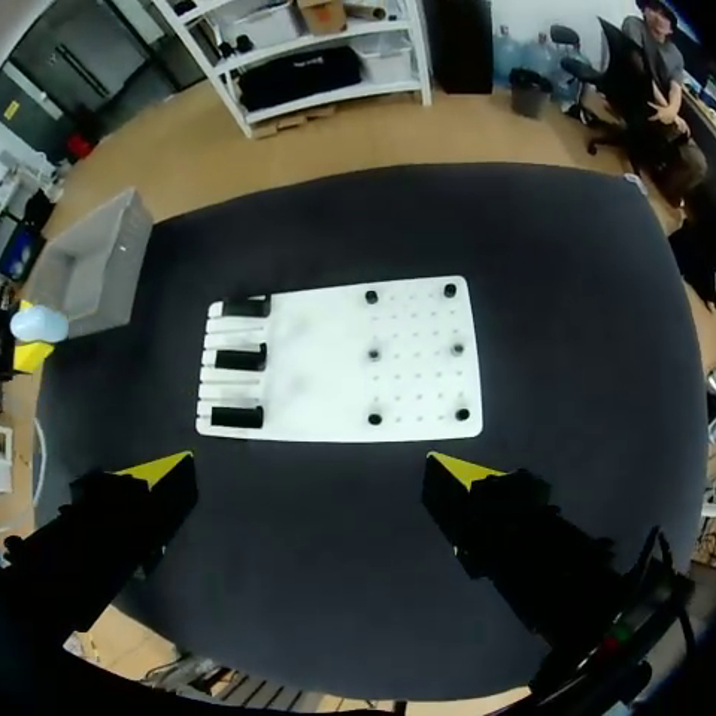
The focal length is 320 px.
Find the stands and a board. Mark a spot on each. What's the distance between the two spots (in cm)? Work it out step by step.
Stands: at (236, 358), depth ~ 31.8 cm
Board: at (328, 372), depth ~ 30.9 cm
Difference in the image plane ~ 9.6 cm
Depth difference = 31.8 - 30.9 = 0.9 cm
Distance = sqrt(difference in the image plane**2 + depth difference**2) = sqrt(9.6**2 + 0.9**2) = 9.6 cm
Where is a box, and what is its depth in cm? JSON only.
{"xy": [96, 260], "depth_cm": 52.1}
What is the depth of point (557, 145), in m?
1.034
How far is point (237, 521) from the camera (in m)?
0.295
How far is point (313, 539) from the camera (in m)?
0.270
